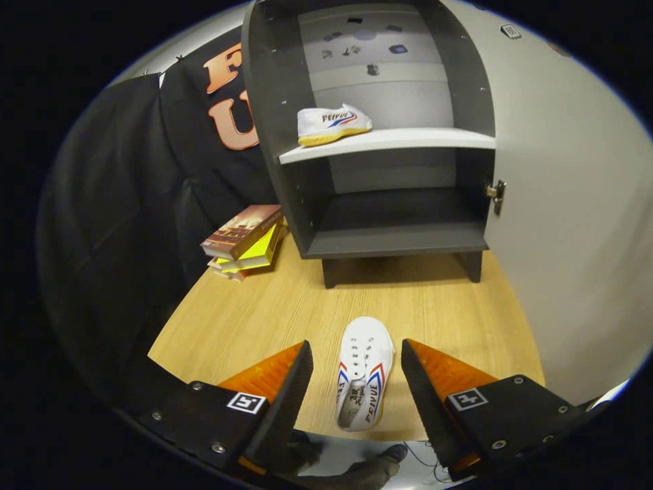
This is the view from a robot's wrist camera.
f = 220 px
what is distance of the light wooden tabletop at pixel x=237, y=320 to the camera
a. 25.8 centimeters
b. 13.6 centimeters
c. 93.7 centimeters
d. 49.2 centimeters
d. 49.2 centimeters
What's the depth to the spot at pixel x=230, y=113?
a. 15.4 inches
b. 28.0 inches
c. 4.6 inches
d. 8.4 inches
b. 28.0 inches
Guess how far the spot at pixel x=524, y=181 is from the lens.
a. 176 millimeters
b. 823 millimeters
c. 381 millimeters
a. 176 millimeters
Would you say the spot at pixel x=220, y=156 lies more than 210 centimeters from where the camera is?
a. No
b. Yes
a. No
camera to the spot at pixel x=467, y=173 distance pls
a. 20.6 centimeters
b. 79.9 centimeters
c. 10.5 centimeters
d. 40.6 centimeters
d. 40.6 centimeters
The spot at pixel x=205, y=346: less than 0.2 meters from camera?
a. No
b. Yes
a. No
